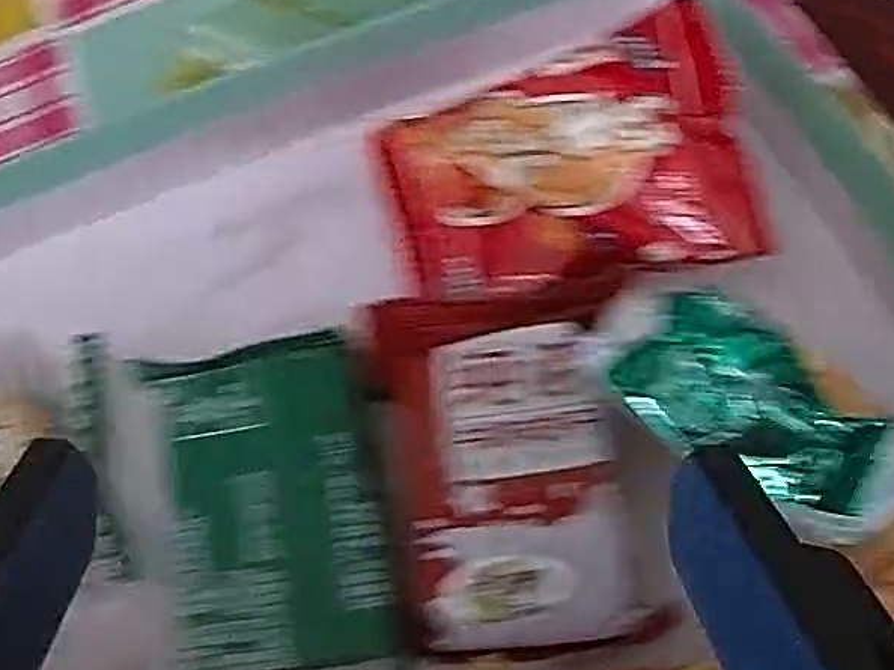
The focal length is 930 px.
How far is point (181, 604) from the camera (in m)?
0.17
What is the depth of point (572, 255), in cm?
20.6
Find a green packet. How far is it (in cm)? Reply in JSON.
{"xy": [277, 517], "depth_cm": 17.3}
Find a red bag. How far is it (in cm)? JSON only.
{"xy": [595, 163], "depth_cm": 20.5}
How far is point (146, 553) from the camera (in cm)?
19.8
